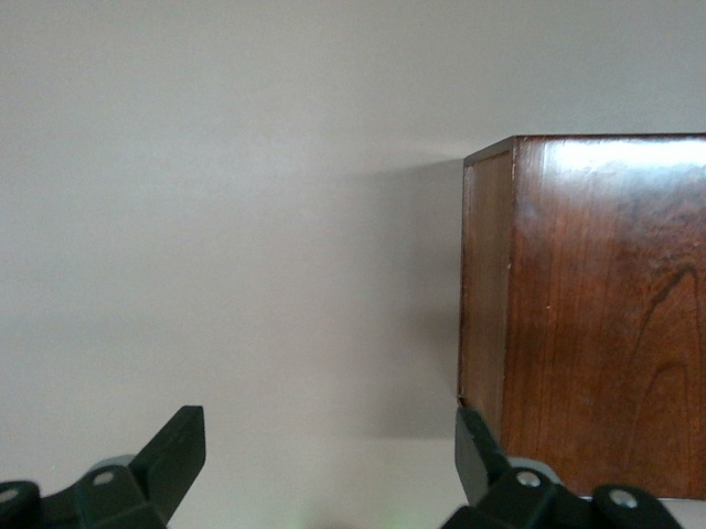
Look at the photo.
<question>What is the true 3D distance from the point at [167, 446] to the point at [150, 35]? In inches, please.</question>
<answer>Around 24.3 inches.</answer>
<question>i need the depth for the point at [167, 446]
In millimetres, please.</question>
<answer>Around 121 millimetres.</answer>
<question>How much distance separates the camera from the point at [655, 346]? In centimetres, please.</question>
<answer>Around 38.4 centimetres.</answer>
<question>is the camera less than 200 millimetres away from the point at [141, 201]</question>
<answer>No.</answer>
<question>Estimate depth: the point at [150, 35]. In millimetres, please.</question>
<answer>Around 567 millimetres.</answer>
